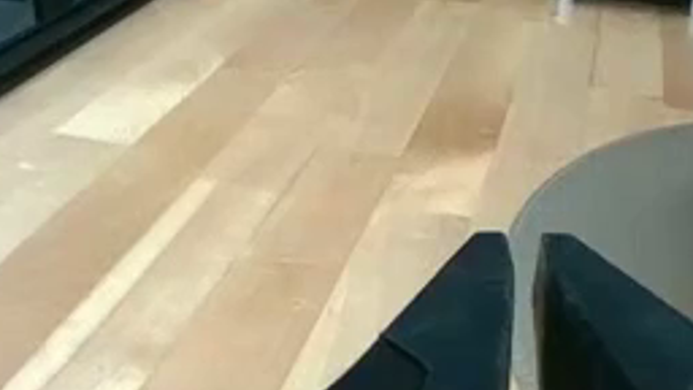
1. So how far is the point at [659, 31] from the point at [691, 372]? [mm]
682 mm
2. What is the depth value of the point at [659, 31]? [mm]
692 mm
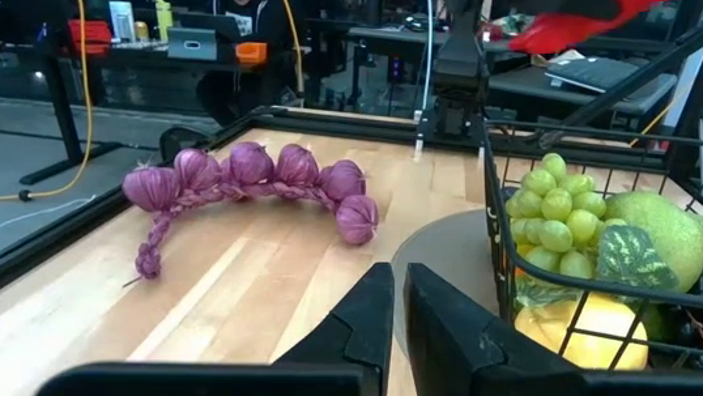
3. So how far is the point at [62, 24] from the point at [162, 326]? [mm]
2178 mm
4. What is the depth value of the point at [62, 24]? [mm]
1947 mm
